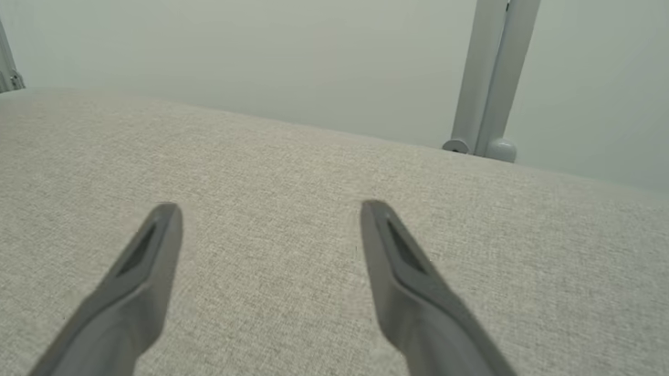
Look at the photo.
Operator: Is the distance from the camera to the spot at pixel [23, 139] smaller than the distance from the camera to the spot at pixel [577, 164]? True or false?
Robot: True
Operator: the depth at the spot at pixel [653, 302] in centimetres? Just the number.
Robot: 24.1
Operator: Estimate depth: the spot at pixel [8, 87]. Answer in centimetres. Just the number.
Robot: 96.6
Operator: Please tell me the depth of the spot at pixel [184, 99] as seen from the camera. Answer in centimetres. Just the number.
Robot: 82.8
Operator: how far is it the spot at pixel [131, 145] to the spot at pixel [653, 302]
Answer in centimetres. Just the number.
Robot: 35.2
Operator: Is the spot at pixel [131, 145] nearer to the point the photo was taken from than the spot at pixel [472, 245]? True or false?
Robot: False
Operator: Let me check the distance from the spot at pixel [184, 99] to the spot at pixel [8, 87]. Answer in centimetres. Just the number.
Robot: 52.2
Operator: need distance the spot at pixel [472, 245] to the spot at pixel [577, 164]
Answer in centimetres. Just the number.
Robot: 48.5
